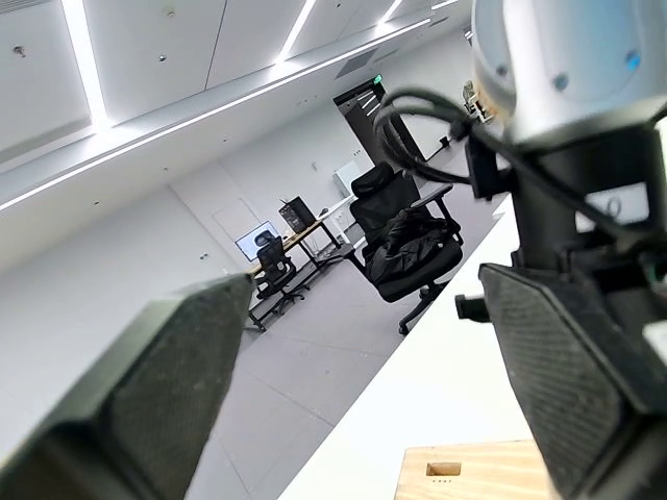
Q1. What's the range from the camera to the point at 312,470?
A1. 40.0 cm

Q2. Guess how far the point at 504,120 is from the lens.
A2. 13.9 cm

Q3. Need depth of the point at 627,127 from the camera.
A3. 11.2 cm

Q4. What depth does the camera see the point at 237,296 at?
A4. 8.3 cm

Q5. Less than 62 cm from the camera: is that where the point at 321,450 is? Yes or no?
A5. Yes

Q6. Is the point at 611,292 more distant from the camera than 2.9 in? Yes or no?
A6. Yes

